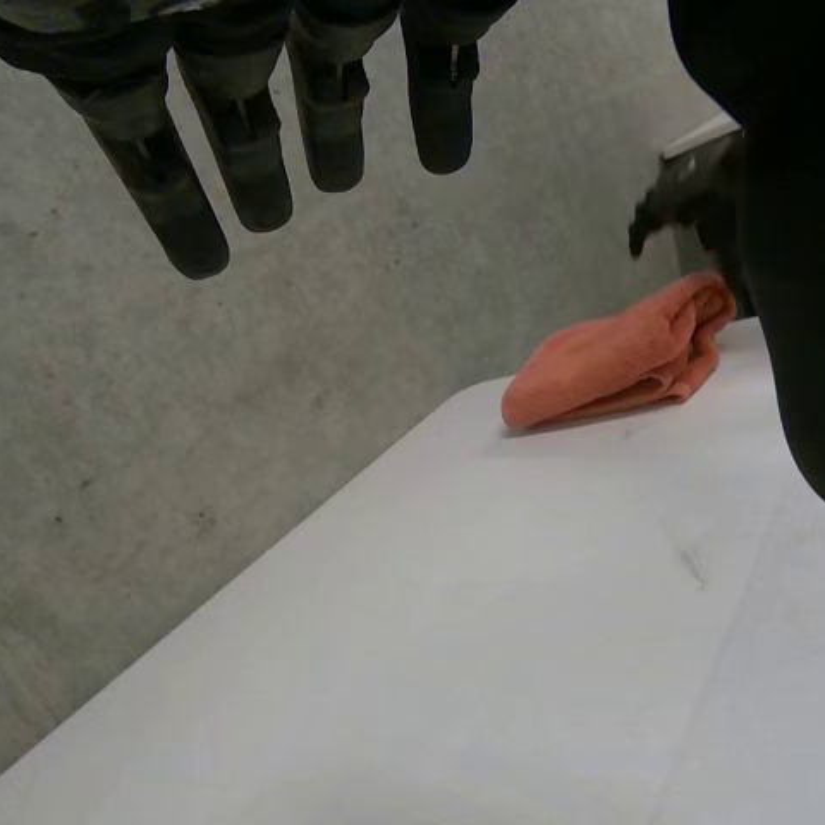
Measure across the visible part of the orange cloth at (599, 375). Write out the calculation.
Real span ≈ 24.6 cm
Edge pixels: (502, 417), (733, 319)
Span in pixels = √((733 - 502)² + (417 - 319)²) = 251 px
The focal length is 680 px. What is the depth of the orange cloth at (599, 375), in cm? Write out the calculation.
Distance from the camera = focal length × real span / span in pixels = 680 × 24.6 / 251 = 66.6 cm
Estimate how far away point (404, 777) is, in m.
0.342
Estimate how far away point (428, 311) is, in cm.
100.0
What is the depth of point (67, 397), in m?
0.631
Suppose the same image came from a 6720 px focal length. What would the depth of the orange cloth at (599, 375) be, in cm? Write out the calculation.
Distance from the camera = focal length × real span / span in pixels = 6720 × 24.6 / 251 = 658.6 cm
